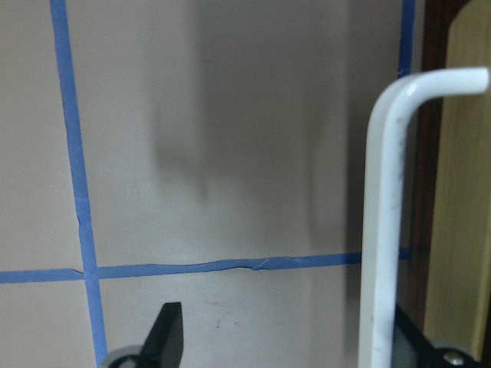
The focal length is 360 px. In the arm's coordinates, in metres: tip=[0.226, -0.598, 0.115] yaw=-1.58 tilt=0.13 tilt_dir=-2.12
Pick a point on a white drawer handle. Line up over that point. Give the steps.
White drawer handle: at (380, 230)
Going straight down, the gripper lands at: (246, 230)
Offset right in the image: about 0.040 m
Offset up in the image: about 0.041 m
Image right, in the arm's axes = (cos(yaw), sin(yaw)) = (cos(-1.58), sin(-1.58)) = (-0.009, -1.000)
Image up, in the arm's axes = (-sin(yaw), cos(yaw)) = (1.000, -0.009)
Move = offset right * image right + offset up * image up = 0.040 * (-0.009, -1.000) + 0.041 * (1.000, -0.009) = (0.041, -0.040) m
Target = tip + move = (0.226, -0.598) + (0.041, -0.040) = (0.267, -0.638) m
Distance to move = sqrt(0.041^2 + (-0.040)^2) = 0.057 m
Already lined up (within 0.02 m)? 0.057 >= 0.02, so no
